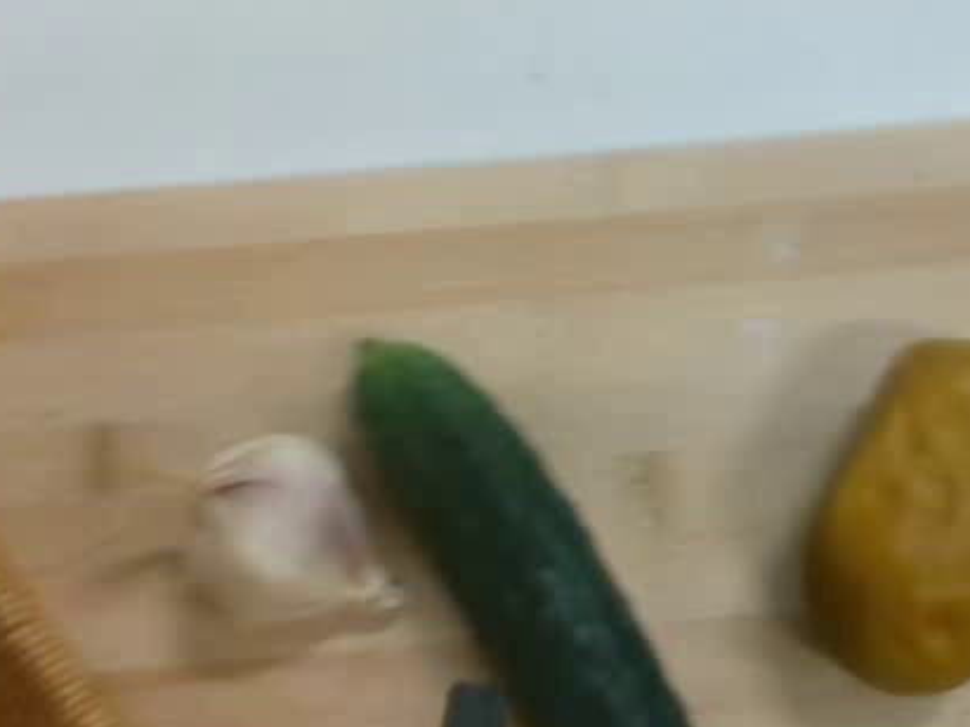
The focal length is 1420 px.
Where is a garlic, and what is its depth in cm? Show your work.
Position in the image: (277, 534)
Edges: (192, 584), (359, 507)
Span in pixels = √((359 − 192)² + (584 − 507)²) = 184 px
True span ≈ 5.0 cm
Depth = focal length × true span ÷ span in pixels = 1420 × 5.0 ÷ 184 = 38.6 cm
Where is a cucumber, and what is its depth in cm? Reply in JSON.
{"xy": [508, 541], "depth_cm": 37.0}
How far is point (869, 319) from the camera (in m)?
0.423
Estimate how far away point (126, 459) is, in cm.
41.5
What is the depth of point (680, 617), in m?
0.405
